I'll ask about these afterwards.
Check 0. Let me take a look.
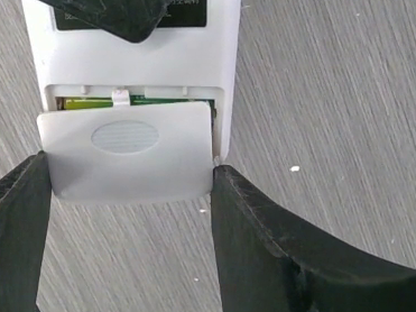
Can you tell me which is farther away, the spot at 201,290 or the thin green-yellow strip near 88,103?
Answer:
The spot at 201,290 lies farther out.
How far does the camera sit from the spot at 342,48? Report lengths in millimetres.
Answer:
Somewhere near 285 mm.
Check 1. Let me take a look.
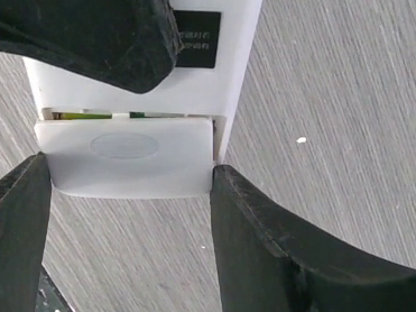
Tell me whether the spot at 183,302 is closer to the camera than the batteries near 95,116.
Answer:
No
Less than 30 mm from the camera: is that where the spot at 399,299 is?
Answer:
No
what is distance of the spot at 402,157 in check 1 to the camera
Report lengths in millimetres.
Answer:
Around 316 mm.
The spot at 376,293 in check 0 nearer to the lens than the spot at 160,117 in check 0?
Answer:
Yes
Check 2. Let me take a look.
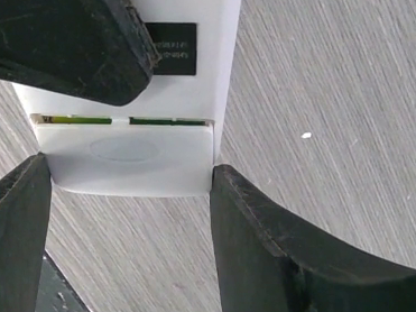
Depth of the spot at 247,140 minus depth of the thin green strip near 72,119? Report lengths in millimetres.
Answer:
About 180 mm further away.
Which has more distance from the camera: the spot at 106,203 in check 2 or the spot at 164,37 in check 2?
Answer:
The spot at 106,203 in check 2.
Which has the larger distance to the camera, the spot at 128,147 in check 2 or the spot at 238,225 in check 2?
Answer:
I'd go with the spot at 128,147 in check 2.
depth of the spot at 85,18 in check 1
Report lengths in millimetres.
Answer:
The spot at 85,18 in check 1 sits about 83 mm away.
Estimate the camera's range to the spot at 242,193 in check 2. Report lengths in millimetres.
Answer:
About 115 mm from the camera.
